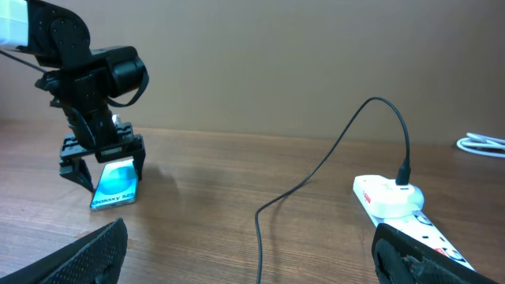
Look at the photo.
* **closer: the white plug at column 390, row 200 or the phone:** the white plug
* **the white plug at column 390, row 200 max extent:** 97 mm
